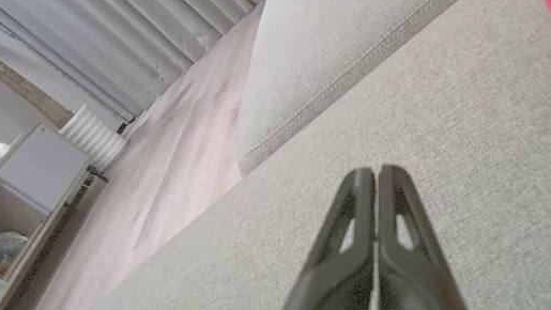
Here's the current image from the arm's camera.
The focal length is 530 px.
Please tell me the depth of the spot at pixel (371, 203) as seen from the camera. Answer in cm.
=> about 9.2 centimeters
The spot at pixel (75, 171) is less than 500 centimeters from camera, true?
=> yes
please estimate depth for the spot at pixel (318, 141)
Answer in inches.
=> about 15.3 inches
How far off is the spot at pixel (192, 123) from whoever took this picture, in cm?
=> about 264.5 centimeters
